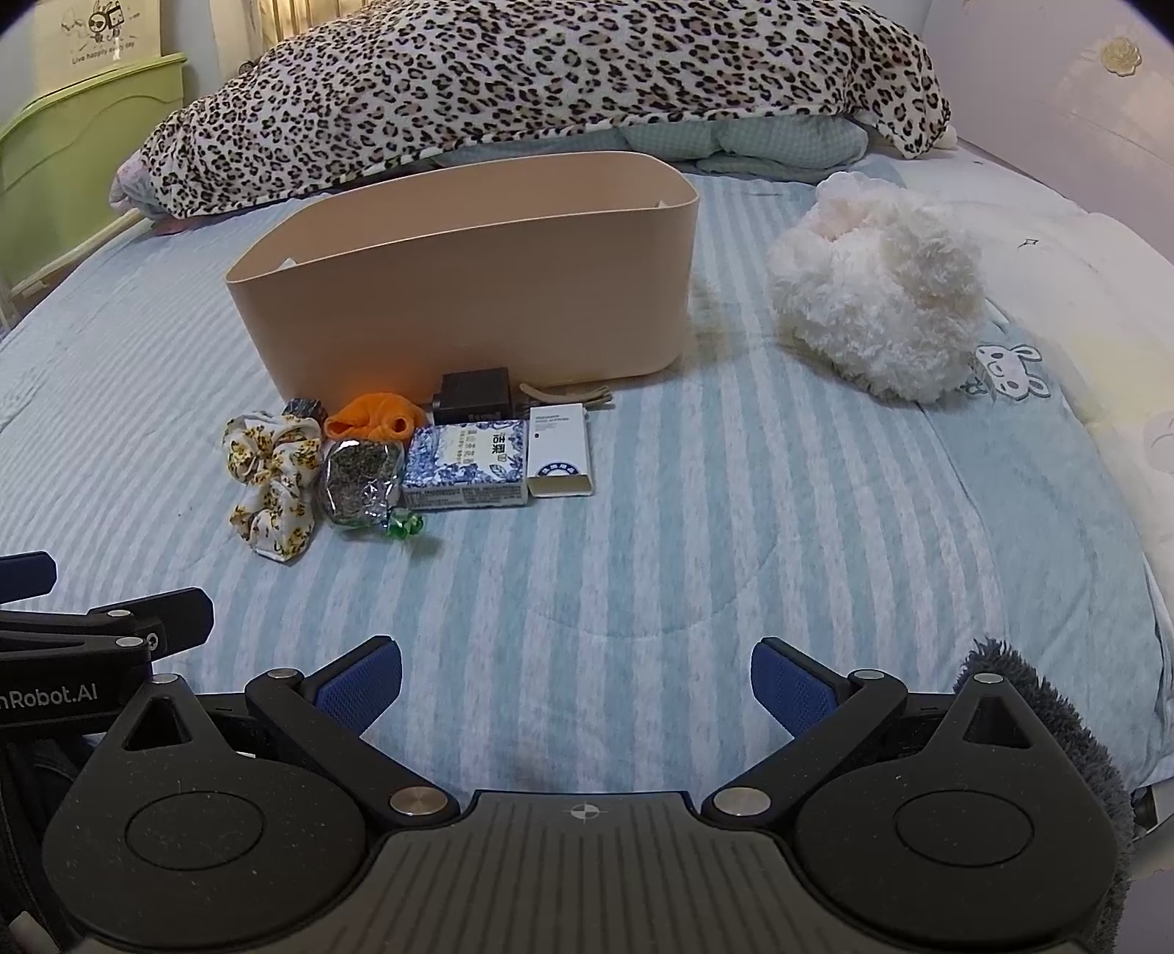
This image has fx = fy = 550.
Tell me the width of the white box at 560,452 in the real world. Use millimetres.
roughly 32 millimetres

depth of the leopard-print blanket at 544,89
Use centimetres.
roughly 59.9 centimetres

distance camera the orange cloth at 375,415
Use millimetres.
roughly 299 millimetres

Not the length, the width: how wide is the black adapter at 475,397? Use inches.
roughly 1.7 inches

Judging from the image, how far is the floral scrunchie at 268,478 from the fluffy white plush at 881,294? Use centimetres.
roughly 37.8 centimetres

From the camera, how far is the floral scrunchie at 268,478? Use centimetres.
roughly 25.9 centimetres

